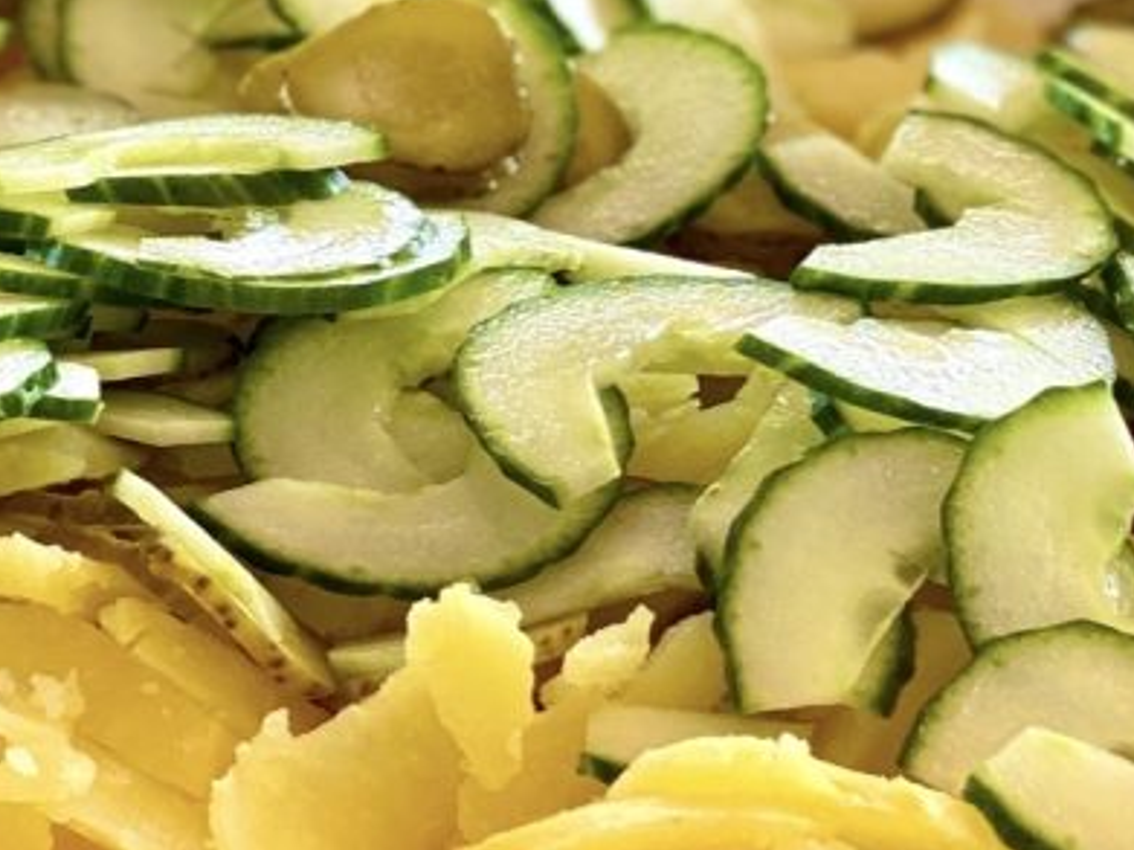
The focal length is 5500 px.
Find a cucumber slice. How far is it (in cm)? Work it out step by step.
Position in the image: (404, 529)
Edges: (213, 529), (598, 523)
Apparent size = √((598 - 213)² + (529 - 523)²) = 385 px
Real size ≈ 4.3 cm
Depth = focal length × real size / apparent size = 5500 × 4.3 / 385 = 61.4 cm
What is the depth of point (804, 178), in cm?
69.1
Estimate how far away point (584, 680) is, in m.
0.602
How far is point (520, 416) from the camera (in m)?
0.620
